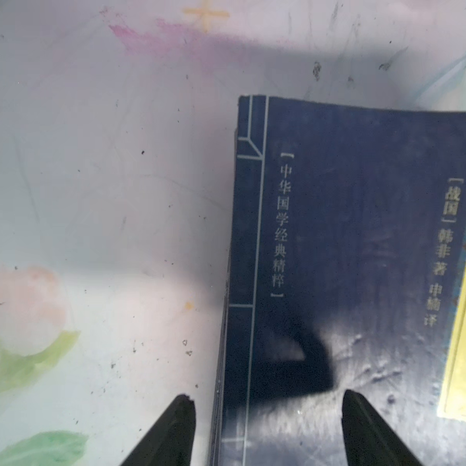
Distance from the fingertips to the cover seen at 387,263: 6.5 centimetres.
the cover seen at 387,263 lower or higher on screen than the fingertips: Higher.
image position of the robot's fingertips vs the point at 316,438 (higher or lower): Higher.
